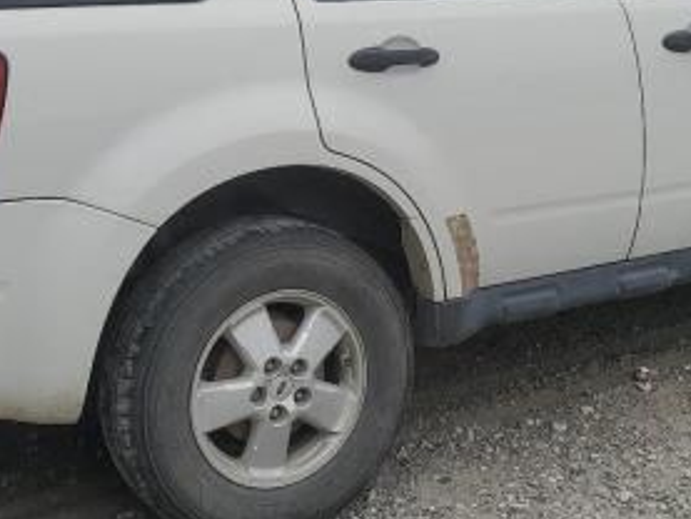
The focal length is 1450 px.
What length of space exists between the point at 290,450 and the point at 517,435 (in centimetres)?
93

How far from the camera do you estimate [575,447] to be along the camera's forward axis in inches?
170

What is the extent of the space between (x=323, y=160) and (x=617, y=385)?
65.4 inches

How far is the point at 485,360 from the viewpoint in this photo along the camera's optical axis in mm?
5051

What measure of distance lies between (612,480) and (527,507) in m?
0.30

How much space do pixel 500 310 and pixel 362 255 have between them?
51 cm

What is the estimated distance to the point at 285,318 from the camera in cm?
368

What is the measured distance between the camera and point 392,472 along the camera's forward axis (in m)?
4.17

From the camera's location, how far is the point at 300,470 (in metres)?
3.72

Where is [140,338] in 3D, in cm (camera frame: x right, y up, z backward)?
(-48, -18, -341)

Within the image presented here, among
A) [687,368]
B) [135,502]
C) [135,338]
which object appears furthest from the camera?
[687,368]

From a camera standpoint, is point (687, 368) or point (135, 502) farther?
point (687, 368)

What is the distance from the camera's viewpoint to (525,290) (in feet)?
13.4

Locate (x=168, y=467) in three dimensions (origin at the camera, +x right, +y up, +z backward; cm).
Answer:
(-42, -49, -348)

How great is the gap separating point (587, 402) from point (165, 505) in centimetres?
164

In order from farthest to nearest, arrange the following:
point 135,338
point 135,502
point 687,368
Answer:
point 687,368 > point 135,502 > point 135,338

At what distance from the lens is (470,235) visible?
12.8ft

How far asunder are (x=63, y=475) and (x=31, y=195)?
1.23 metres

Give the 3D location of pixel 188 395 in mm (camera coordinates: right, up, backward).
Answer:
(-375, -323, -3475)

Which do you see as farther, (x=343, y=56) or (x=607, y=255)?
(x=607, y=255)

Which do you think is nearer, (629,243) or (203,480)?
(203,480)

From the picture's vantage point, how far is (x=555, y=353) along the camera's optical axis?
510 centimetres

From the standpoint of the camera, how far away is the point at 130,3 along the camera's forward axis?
336 cm
